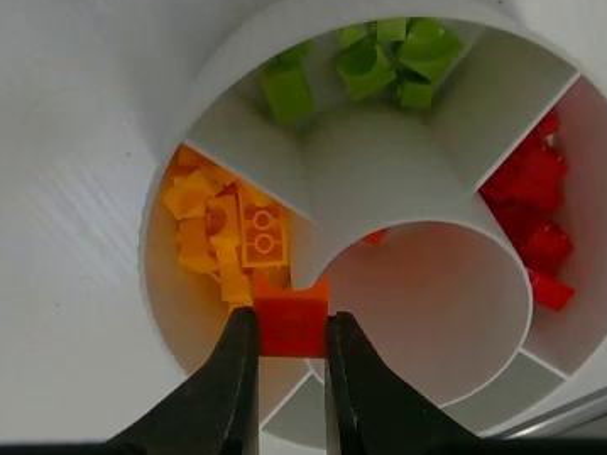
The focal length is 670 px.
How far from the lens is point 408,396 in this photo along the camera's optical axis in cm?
9.4

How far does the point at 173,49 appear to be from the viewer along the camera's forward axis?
24.9cm

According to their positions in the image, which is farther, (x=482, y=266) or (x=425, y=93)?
(x=425, y=93)

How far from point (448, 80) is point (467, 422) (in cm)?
11.8

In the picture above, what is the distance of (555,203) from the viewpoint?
242 millimetres

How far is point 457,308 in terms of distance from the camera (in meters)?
0.21

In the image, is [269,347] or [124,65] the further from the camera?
[124,65]

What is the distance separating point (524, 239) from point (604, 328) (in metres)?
0.04

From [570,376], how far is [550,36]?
12.8cm

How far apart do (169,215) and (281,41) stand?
0.08 m

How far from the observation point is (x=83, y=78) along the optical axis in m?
0.25

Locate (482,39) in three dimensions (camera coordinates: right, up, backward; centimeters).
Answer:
(6.0, 6.3, -22.1)

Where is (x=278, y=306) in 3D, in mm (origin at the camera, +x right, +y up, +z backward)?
(-5, -16, -136)

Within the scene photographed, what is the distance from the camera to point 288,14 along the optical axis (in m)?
0.20

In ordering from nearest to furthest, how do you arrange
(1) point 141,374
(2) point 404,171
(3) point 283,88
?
(2) point 404,171
(3) point 283,88
(1) point 141,374

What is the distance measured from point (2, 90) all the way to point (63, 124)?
0.082ft

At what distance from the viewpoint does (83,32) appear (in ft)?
0.80

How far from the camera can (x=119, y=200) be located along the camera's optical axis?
27.8 cm

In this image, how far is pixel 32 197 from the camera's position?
0.903 feet

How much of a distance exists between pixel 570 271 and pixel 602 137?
0.05 meters

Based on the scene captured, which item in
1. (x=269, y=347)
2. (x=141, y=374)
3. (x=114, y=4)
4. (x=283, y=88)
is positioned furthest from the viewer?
(x=141, y=374)

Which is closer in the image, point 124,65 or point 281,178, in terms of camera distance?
point 281,178

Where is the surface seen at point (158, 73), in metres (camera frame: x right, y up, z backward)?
(-0.055, 0.058, -0.253)
